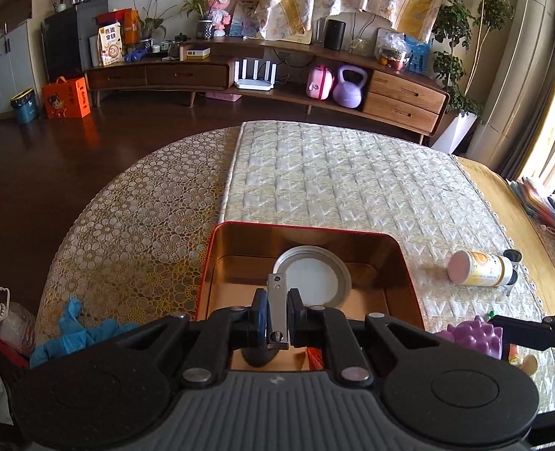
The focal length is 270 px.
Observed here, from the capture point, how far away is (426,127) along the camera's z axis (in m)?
1.46

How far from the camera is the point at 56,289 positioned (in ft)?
0.75

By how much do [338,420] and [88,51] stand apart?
2311mm

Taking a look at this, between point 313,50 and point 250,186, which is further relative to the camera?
point 313,50

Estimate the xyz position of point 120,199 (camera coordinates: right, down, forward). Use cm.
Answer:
(-22.4, -3.8, 33.9)

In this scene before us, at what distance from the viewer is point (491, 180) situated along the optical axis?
534 mm

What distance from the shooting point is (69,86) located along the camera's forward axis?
4.320 feet

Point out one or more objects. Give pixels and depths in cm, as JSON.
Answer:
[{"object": "round lid", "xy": [312, 275], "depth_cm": 25.4}, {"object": "flat metal nail clipper", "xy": [278, 308], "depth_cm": 11.5}, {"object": "red tin", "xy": [375, 269], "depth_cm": 28.5}]

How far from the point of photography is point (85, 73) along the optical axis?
54.19 inches

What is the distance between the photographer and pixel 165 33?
4.847 ft

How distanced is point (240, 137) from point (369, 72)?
1295mm

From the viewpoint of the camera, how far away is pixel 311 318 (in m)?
0.09

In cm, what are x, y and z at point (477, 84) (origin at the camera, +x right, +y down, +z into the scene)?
(136.0, -97.1, 127.6)

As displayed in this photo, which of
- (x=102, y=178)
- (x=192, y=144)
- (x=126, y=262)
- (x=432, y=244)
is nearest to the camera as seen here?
(x=126, y=262)

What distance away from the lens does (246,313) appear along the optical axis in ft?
0.32

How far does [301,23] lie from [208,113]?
827 millimetres

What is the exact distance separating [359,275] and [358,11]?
5.591 ft

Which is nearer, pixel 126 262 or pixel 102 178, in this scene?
pixel 126 262
